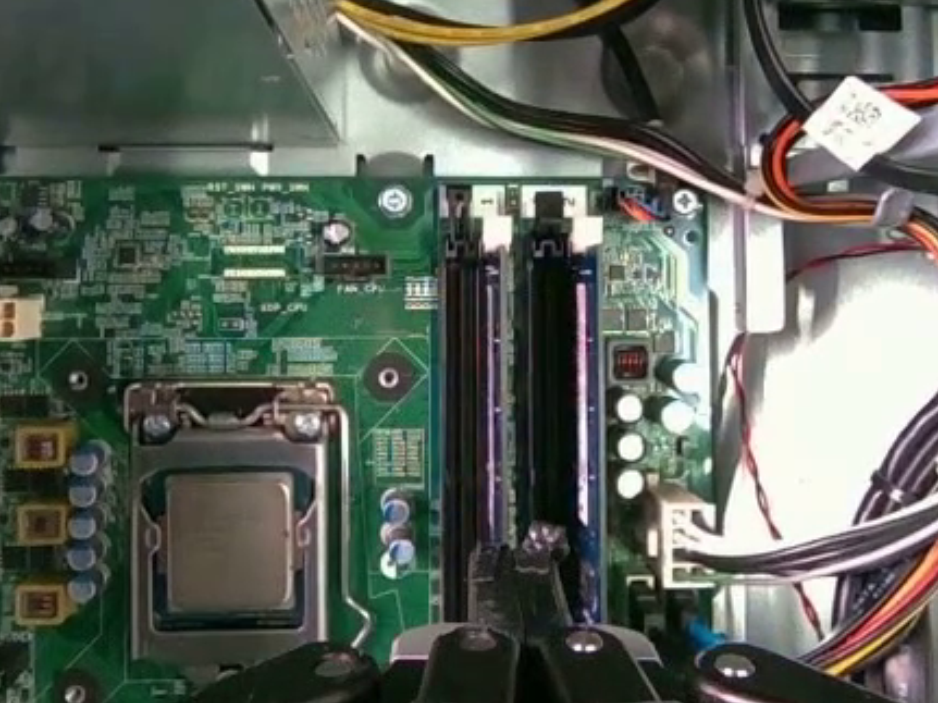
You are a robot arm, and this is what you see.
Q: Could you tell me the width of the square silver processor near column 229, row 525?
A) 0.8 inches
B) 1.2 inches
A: B) 1.2 inches
